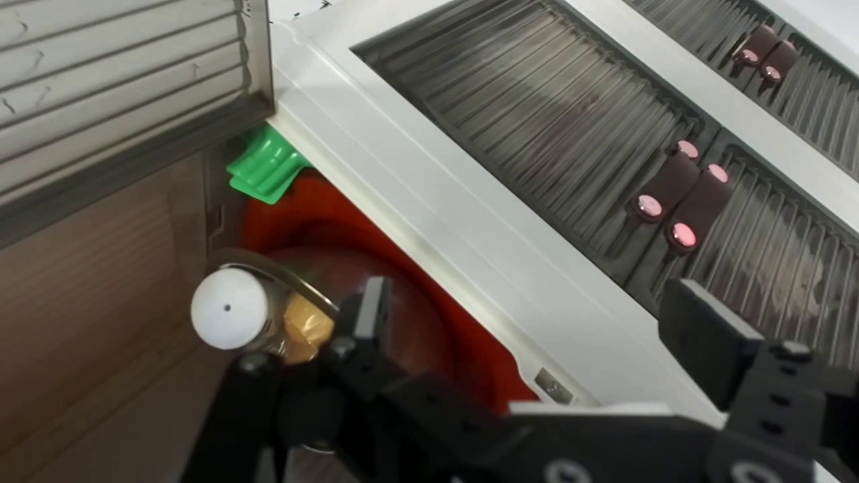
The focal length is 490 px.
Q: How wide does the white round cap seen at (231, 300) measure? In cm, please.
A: Around 4.5cm across.
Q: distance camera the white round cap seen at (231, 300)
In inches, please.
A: The white round cap seen at (231, 300) sits about 10.9in away.
